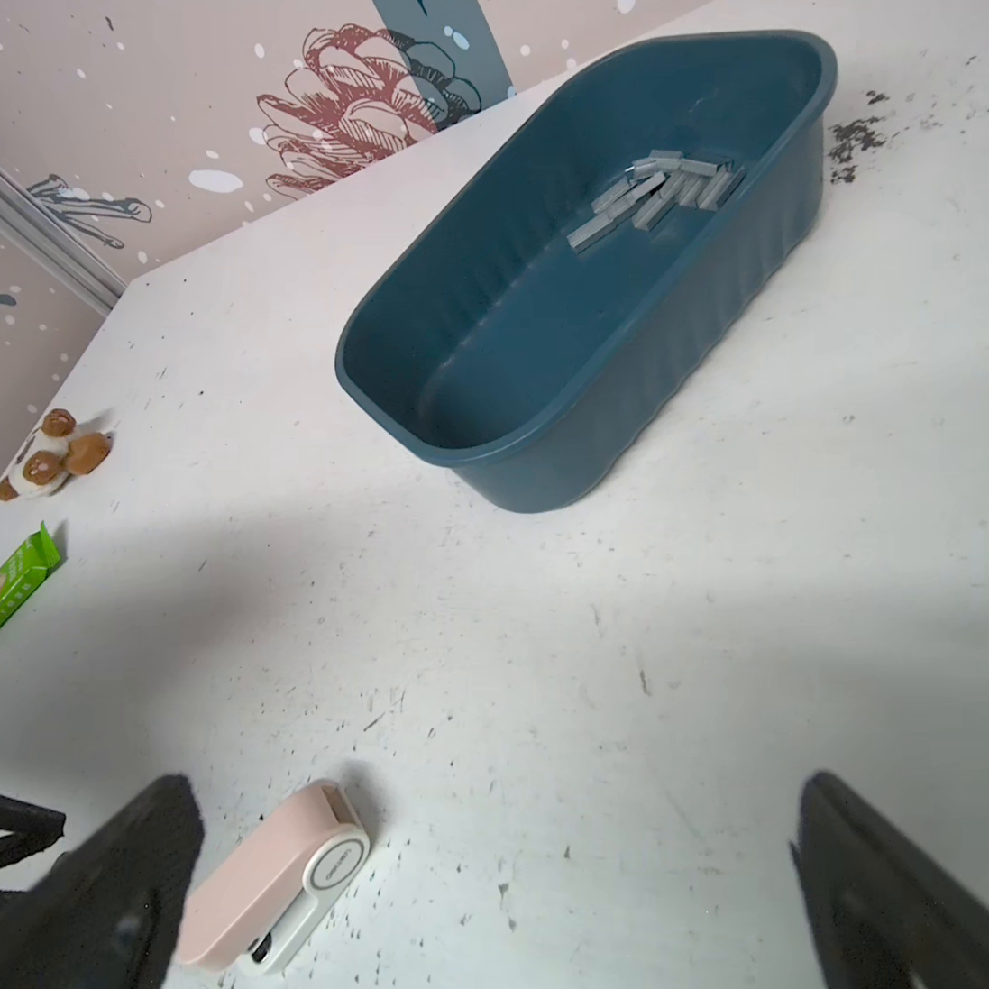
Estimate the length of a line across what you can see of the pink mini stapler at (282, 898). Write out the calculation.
True span: about 4.1 cm
Endpoints: (234, 852), (313, 929)
Span in pixels = sqrt((313 - 234)^2 + (929 - 852)^2) = 110 px
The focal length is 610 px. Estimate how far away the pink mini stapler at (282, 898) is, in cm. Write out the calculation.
Distance from the camera = focal length * true span / span in pixels = 610 * 4.1 / 110 = 22.7 cm
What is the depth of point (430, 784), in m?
0.238
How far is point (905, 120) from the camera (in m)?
0.301
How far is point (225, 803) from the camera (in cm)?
28.1
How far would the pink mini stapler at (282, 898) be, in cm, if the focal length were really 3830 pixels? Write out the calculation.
Distance from the camera = focal length * true span / span in pixels = 3830 * 4.1 / 110 = 142.8 cm
